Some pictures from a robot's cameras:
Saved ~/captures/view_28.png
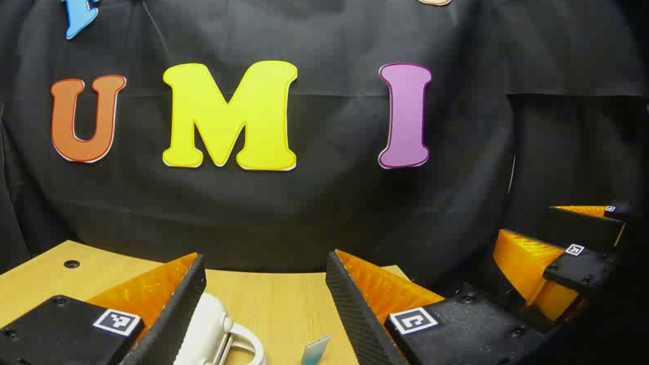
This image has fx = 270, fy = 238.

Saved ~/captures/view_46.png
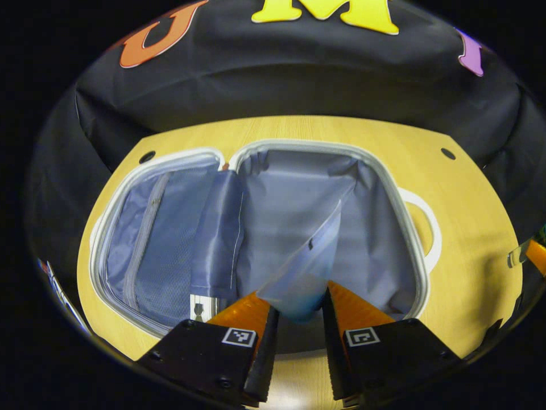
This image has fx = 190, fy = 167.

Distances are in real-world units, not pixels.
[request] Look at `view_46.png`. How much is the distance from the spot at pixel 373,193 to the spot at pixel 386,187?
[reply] As the crow flies, the spot at pixel 373,193 to the spot at pixel 386,187 is 2.3 cm.
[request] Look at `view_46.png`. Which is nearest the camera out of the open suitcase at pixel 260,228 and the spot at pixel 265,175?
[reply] Between the open suitcase at pixel 260,228 and the spot at pixel 265,175, the one more in the foreground is the open suitcase at pixel 260,228.
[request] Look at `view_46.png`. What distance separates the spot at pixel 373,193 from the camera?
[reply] The camera depth at the spot at pixel 373,193 is 20.8 cm.
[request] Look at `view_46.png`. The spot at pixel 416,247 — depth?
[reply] The distance from the camera to the spot at pixel 416,247 comes out to 12.9 cm.
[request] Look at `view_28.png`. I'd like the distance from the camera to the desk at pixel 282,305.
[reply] As far as I can tell, the desk at pixel 282,305 is 56.0 cm from the camera.
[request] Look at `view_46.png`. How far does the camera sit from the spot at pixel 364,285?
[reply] In camera coordinates, the spot at pixel 364,285 has a depth of 16.0 cm.
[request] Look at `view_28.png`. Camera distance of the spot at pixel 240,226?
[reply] As far as I can tell, the spot at pixel 240,226 is 64.1 cm from the camera.
